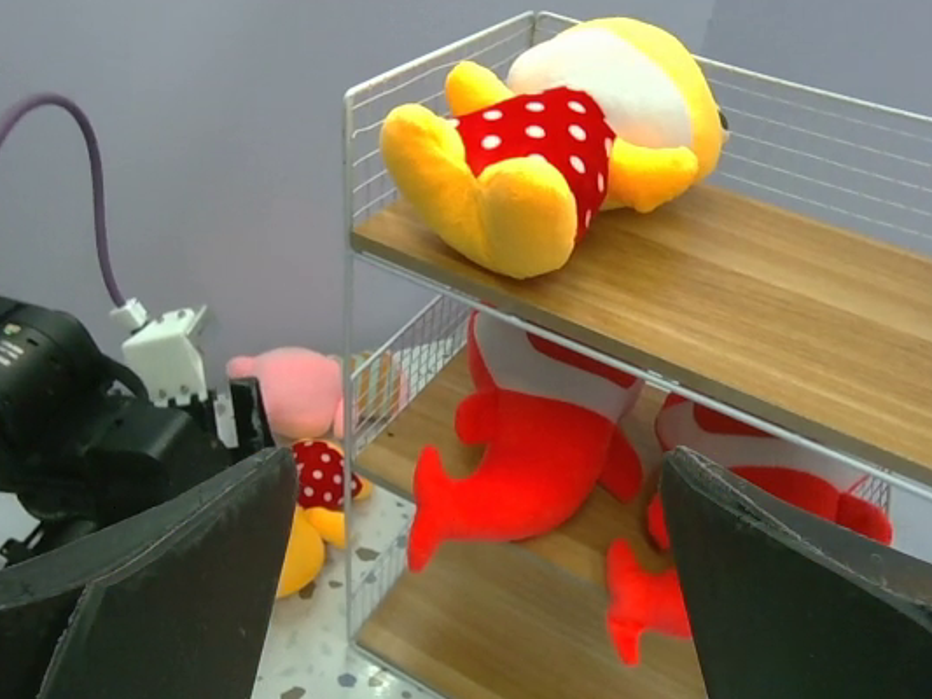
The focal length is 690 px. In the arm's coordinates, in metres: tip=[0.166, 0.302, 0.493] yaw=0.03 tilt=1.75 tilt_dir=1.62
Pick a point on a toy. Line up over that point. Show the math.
Toy: pixel (604, 121)
Where the gripper would land: (451, 620)
Error right in the image ≈ 0.059 m
Error up in the image ≈ 0.219 m
Image right, in the arm's axes = (cos(yaw), sin(yaw)) = (cos(0.03), sin(0.03)) = (1.000, 0.030)
Image up, in the arm's axes = (-sin(yaw), cos(yaw)) = (-0.030, 1.000)
Move = error right * image right + error up * image up = 0.059 * (1.000, 0.030) + 0.219 * (-0.030, 1.000) = (0.052, 0.221) m
Goal = tip + move = (0.166, 0.302) + (0.052, 0.221) = (0.218, 0.523) m
Length of the move = sqrt(0.052^2 + 0.221^2) = 0.227 m
Already lined up (within 0.02 m)? 0.227 >= 0.02, so no
